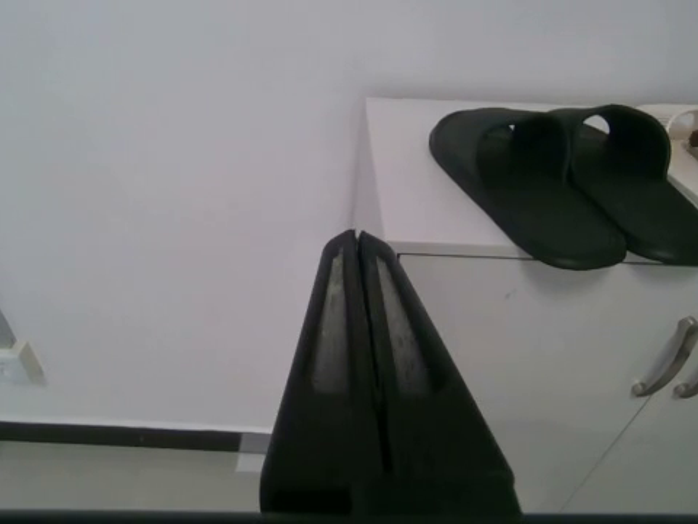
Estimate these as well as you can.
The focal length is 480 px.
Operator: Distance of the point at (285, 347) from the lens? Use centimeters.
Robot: 55.2 centimeters
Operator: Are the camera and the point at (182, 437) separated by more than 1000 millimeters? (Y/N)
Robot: N
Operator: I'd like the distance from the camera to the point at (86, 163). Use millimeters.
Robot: 403 millimeters
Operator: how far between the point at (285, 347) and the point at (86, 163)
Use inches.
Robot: 11.3 inches
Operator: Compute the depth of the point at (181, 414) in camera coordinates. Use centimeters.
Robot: 62.4 centimeters
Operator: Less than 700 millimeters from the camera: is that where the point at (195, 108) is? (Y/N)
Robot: Y
